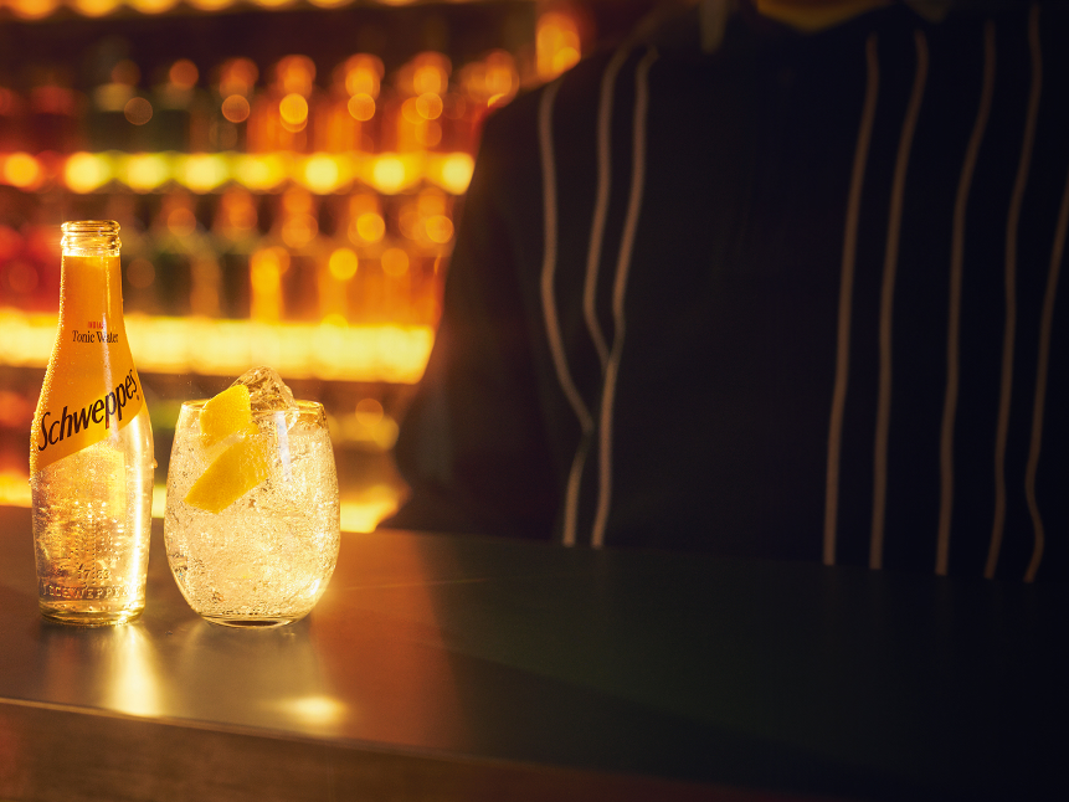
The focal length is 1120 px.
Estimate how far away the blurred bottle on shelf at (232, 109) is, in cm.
296.9
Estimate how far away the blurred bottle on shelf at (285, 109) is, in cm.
293.9
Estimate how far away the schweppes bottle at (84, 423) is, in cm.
61.2
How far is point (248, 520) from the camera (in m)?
0.598
